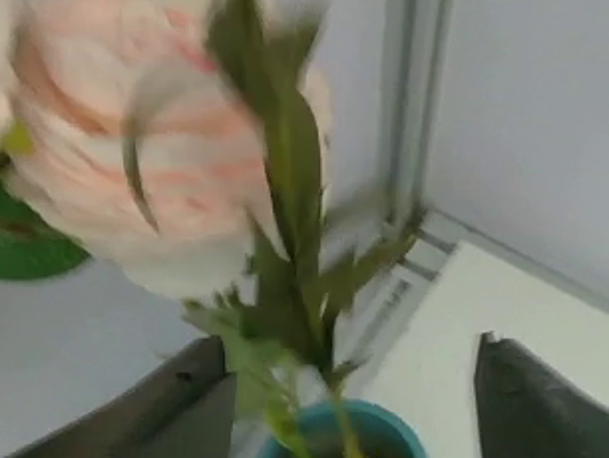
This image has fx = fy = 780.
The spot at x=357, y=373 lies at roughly 0.561 m from the camera.
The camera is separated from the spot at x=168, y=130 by 0.161 m.
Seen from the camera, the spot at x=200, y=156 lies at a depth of 0.164 m.
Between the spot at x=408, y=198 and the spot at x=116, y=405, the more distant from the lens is the spot at x=408, y=198.
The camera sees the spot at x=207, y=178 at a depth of 0.166 m.
